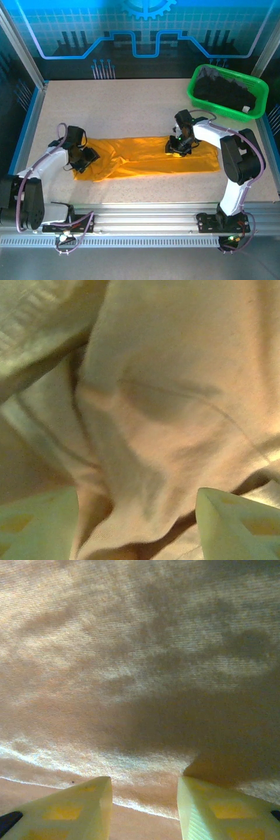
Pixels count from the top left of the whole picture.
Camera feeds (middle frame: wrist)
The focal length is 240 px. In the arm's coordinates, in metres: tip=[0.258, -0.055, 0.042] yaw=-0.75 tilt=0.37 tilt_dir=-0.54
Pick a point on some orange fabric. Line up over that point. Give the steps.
Orange fabric: pixel (140, 418)
Going straight down, the gripper lands at: (119, 465)
Gap right in the image ≈ 0.011 m
Gap up in the image ≈ 0.022 m
Image right, in the arm's axes = (cos(yaw), sin(yaw)) = (cos(-0.75), sin(-0.75)) = (0.732, -0.682)
Image up, in the arm's axes = (-sin(yaw), cos(yaw)) = (0.682, 0.732)
Move = gap right * image right + gap up * image up = 0.011 * (0.732, -0.682) + 0.022 * (0.682, 0.732) = (0.023, 0.009) m
Goal = tip + move = (0.258, -0.055) + (0.023, 0.009) = (0.281, -0.046) m
Length of the move = sqrt(0.023^2 + 0.009^2) = 0.025 m
Lined up before moving (within 0.02 m)? 0.025 >= 0.02, so no
